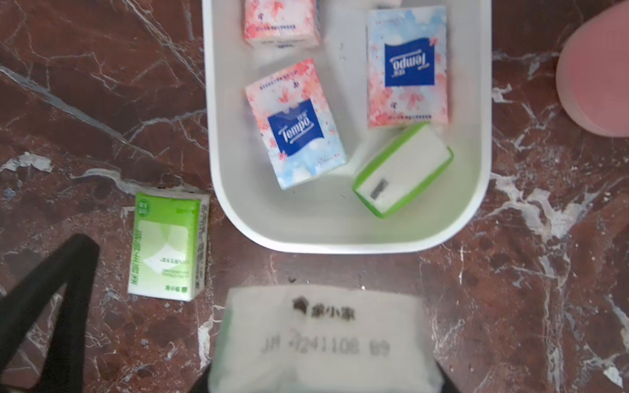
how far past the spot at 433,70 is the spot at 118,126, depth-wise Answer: around 65 mm
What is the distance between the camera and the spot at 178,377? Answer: around 294 mm
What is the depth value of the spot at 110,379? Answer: around 302 mm
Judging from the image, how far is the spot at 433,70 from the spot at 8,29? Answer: around 354 mm
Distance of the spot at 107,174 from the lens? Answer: around 279 mm
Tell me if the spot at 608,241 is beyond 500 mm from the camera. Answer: no
